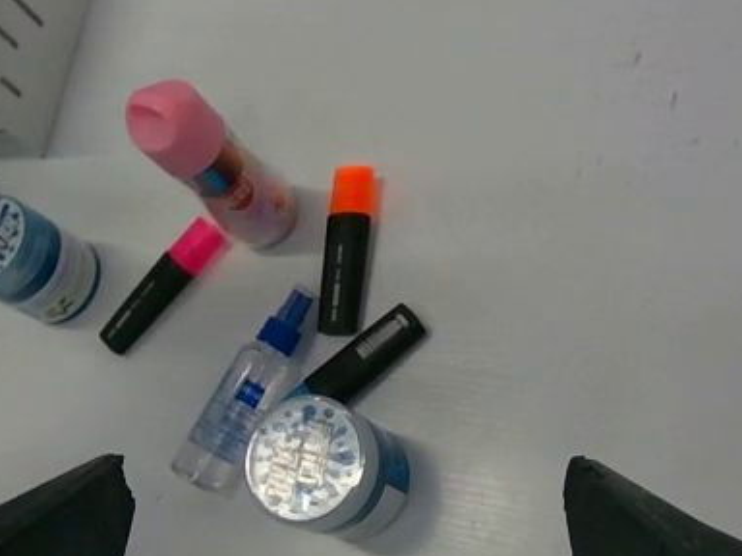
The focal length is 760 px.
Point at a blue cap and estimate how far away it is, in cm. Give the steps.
Position in the image: (283, 334)
Endpoints: (275, 345), (303, 288)
Span in the image = √((303 - 275)² + (345 - 288)²) = 64 px
Real span ≈ 3.8 cm
Depth = focal length × real span / span in the image = 760 × 3.8 / 64 = 45.1 cm
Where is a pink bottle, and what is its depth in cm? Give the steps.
Position in the image: (174, 126)
Endpoints: (189, 185), (234, 140)
Span in the image = √((234 - 189)² + (185 - 140)²) = 64 px
Real span ≈ 3.4 cm
Depth = focal length × real span / span in the image = 760 × 3.4 / 64 = 40.4 cm
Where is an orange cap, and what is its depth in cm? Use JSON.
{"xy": [354, 180], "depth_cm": 46.0}
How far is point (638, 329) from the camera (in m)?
0.393
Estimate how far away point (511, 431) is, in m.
0.401
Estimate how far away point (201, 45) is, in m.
0.560
